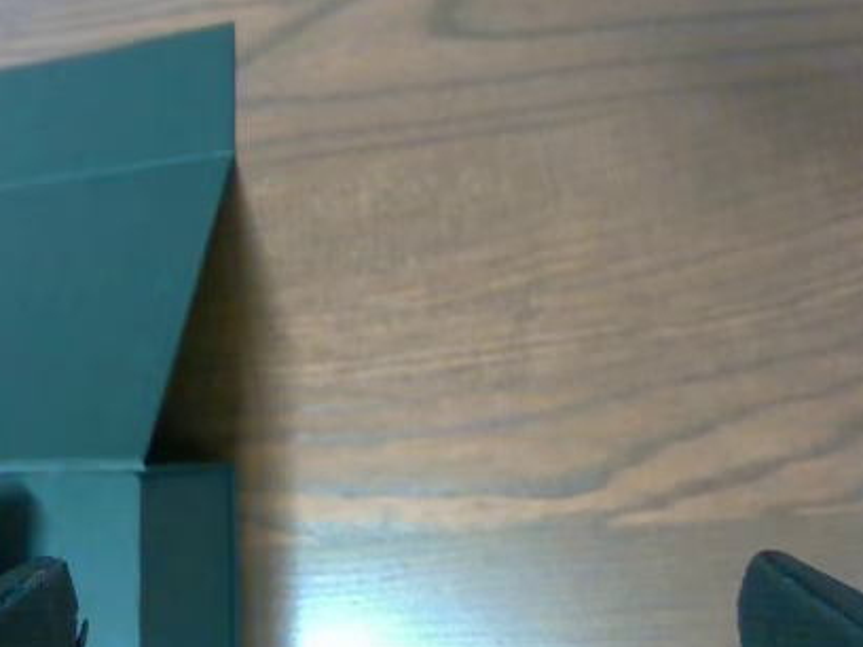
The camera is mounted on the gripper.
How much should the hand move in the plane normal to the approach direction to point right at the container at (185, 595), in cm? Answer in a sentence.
The gripper should go 9.5 centimetres to the left and 15.1 centimetres down.
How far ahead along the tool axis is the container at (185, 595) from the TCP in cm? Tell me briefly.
Still 16.0 centimetres.
